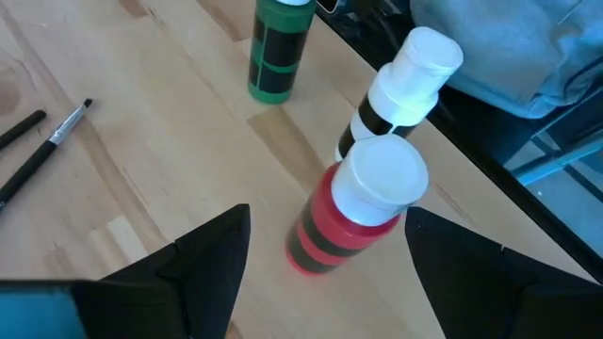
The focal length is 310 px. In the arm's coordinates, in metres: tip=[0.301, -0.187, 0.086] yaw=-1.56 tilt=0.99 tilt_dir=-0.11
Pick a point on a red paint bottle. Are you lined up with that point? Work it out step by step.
Red paint bottle: pixel (353, 212)
Spot straight below the gripper: (331, 225)
Error right in the image: about 0.006 m
Error up in the image: about 0.002 m
Image right, in the arm's axes = (cos(yaw), sin(yaw)) = (cos(-1.56), sin(-1.56)) = (0.011, -1.000)
Image up, in the arm's axes = (-sin(yaw), cos(yaw)) = (1.000, 0.011)
Move = error right * image right + error up * image up = 0.006 * (0.011, -1.000) + 0.002 * (1.000, 0.011) = (0.002, -0.006) m
New position = tip + move = (0.301, -0.187) + (0.002, -0.006) = (0.303, -0.193) m
Distance to move = sqrt(0.002^2 + (-0.006)^2) = 0.006 m
Lined up (within 0.02 m)? 0.006 < 0.02, so yes
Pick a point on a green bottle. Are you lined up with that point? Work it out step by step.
Green bottle: pixel (279, 47)
Spot straight below the gripper: (331, 225)
Error right in the image: about -0.024 m
Error up in the image: about 0.118 m
Image right, in the arm's axes = (cos(yaw), sin(yaw)) = (cos(-1.56), sin(-1.56)) = (0.011, -1.000)
Image up, in the arm's axes = (-sin(yaw), cos(yaw)) = (1.000, 0.011)
Move = error right * image right + error up * image up = -0.024 * (0.011, -1.000) + 0.118 * (1.000, 0.011) = (0.118, 0.025) m
New position = tip + move = (0.301, -0.187) + (0.118, 0.025) = (0.419, -0.162) m
Distance to move = sqrt(0.118^2 + 0.025^2) = 0.121 m
Lined up (within 0.02 m)? 0.121 >= 0.02, so no
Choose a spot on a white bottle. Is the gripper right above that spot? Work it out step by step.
White bottle: pixel (400, 89)
Spot straight below the gripper: (331, 225)
Error right in the image: about 0.035 m
Error up in the image: about 0.069 m
Image right, in the arm's axes = (cos(yaw), sin(yaw)) = (cos(-1.56), sin(-1.56)) = (0.011, -1.000)
Image up, in the arm's axes = (-sin(yaw), cos(yaw)) = (1.000, 0.011)
Move = error right * image right + error up * image up = 0.035 * (0.011, -1.000) + 0.069 * (1.000, 0.011) = (0.069, -0.034) m
New position = tip + move = (0.301, -0.187) + (0.069, -0.034) = (0.370, -0.221) m
Distance to move = sqrt(0.069^2 + (-0.034)^2) = 0.077 m
Lined up (within 0.02 m)? 0.077 >= 0.02, so no
